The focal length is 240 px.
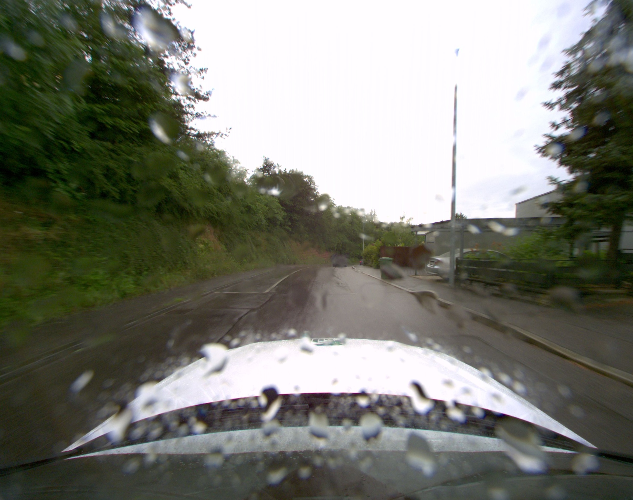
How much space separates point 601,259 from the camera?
578 cm

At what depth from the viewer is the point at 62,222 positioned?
6.11 metres

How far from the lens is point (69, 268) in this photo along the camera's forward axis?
5625mm

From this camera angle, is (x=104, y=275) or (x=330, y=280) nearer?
(x=104, y=275)

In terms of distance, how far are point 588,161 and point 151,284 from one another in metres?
12.2

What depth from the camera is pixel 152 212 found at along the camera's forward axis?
9.38 metres

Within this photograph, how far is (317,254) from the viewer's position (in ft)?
174

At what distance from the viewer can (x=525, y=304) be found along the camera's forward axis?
524cm

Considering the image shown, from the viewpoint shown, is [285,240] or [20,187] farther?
[285,240]

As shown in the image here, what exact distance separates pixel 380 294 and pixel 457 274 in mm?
2893

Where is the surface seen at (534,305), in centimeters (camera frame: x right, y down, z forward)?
(464, 122, 515)

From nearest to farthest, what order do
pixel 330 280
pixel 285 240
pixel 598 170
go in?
1. pixel 598 170
2. pixel 330 280
3. pixel 285 240

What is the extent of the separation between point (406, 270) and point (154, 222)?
15.4 meters

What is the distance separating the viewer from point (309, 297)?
7354 millimetres

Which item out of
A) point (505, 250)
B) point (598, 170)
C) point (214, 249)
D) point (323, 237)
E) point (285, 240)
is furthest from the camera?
point (323, 237)

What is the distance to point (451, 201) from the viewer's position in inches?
320

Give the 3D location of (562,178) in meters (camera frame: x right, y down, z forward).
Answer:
(5.89, -1.69, 5.78)

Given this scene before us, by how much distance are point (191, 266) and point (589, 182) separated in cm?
1296

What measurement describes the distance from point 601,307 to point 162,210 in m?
14.1

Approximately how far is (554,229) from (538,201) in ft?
3.76

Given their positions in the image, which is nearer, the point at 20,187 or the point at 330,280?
the point at 20,187

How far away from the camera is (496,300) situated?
5.77 metres

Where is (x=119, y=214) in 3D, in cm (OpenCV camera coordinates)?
(-653, -109, 766)
